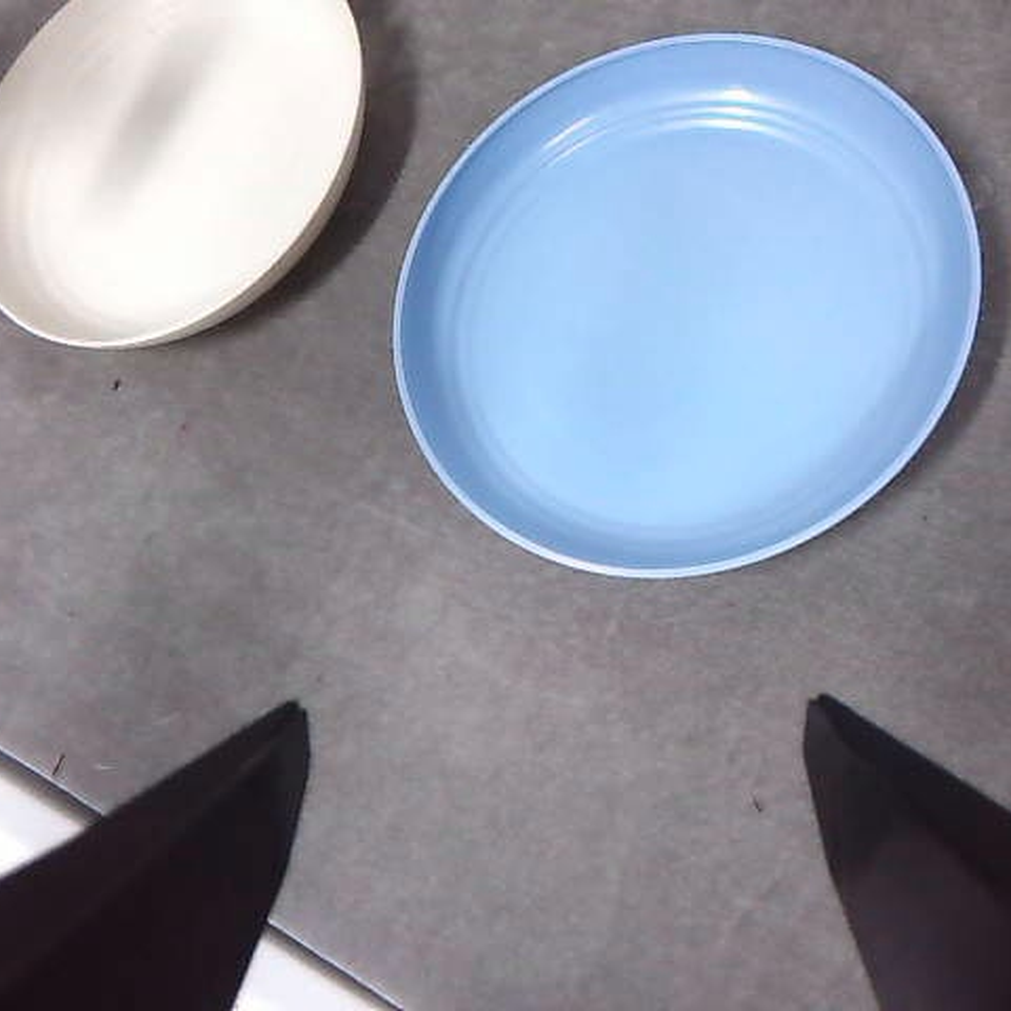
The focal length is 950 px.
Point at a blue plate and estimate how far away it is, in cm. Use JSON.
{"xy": [687, 310], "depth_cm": 34.4}
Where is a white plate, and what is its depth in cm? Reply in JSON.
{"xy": [167, 142], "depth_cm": 43.7}
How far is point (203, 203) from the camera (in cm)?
41.6
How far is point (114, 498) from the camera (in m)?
0.399
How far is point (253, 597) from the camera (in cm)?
36.8
